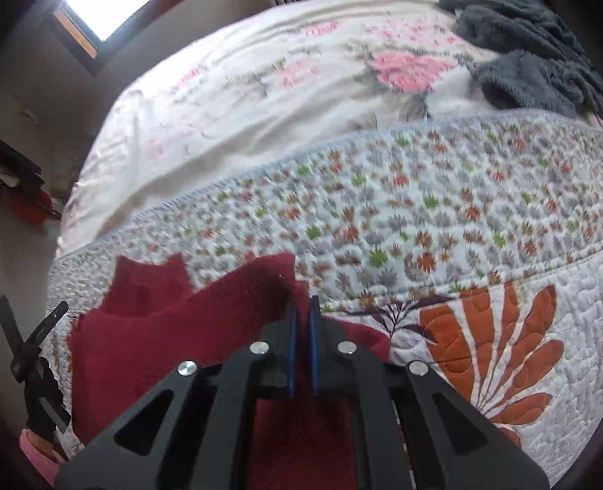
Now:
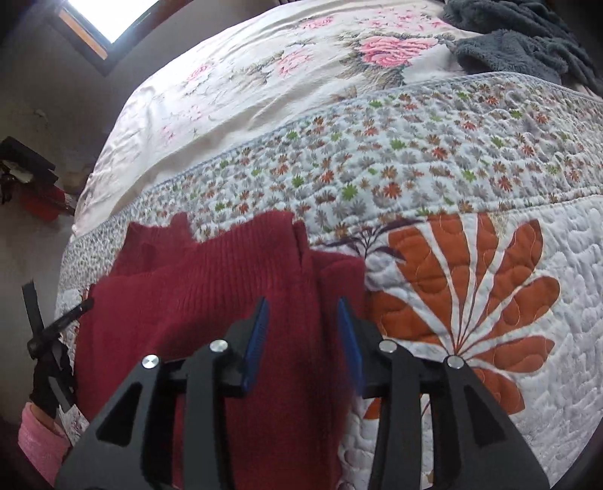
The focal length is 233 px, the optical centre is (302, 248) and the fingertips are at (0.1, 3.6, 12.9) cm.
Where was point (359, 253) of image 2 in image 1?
[386, 327]
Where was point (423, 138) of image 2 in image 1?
[456, 193]
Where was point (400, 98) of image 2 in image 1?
[429, 136]
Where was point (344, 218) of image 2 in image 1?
[370, 287]
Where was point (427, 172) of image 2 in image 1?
[461, 238]
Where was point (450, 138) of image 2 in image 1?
[482, 193]
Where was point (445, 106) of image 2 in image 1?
[475, 150]
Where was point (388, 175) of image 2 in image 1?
[422, 242]
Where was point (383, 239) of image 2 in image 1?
[413, 317]
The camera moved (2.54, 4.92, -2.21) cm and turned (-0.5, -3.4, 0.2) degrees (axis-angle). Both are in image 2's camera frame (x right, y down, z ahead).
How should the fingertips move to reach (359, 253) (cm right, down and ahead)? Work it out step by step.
Match in image 1: (386, 327)
Lens distortion: too large to triangulate
Depth ≈ 16.3 cm
Right of the camera = (x − centre x) × depth ÷ focal length = (359 − 302) × 16.3 ÷ 233 = 4.0 cm
Down from the camera = (y − centre y) × depth ÷ focal length = (253 − 248) × 16.3 ÷ 233 = 0.3 cm
From the fingertips = (right, down, depth) − fingertips = (4.0, 0.3, 16.3) − (0.1, 3.6, 12.9) = (3.9, -3.3, 3.4) cm
Is that point where the fingertips would close? no
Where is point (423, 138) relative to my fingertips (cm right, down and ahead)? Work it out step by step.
Match in image 1: (456, 193)
Lens distortion: too large to triangulate
Depth ≈ 16.2 cm
Right of the camera ≈ 10.3 cm
Down from the camera ≈ -9.3 cm
From the fingertips = (right, down, depth) − fingertips = (10.3, -9.3, 16.2) − (0.1, 3.6, 12.9) = (10.2, -12.9, 3.3) cm
Is that point where the fingertips would close? no
